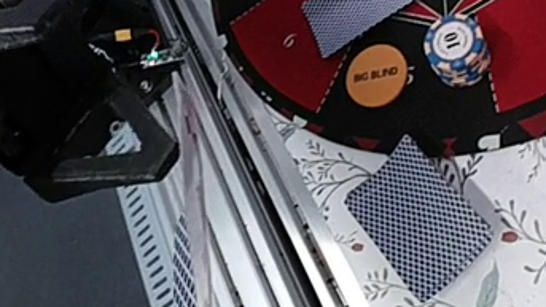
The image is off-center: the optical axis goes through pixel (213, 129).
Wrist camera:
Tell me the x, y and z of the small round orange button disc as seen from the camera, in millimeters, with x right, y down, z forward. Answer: 119, -38, 377
